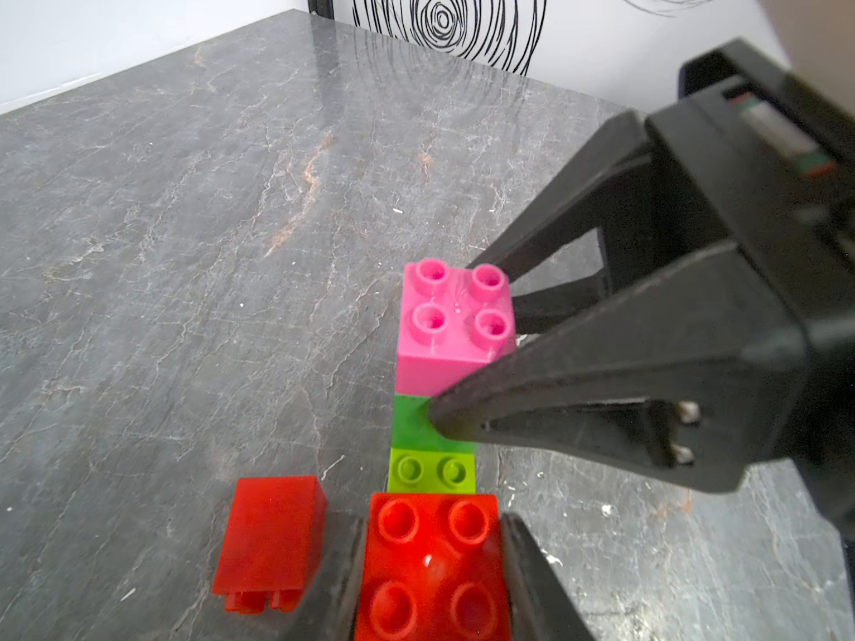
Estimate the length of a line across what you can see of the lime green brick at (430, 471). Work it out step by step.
Physical span ≈ 2.6 cm
Endpoints: (389, 470), (474, 474)
Span in the image = √((474 - 389)² + (474 - 470)²) = 85 px
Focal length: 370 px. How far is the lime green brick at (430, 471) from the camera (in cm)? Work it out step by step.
Depth = focal length · physical span / span in the image = 370 · 2.6 / 85 = 11.3 cm
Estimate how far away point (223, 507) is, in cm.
17.7
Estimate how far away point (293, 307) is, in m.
0.250
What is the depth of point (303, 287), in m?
0.260
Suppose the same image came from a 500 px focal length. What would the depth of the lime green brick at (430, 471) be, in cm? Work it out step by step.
Depth = focal length · physical span / span in the image = 500 · 2.6 / 85 = 15.3 cm
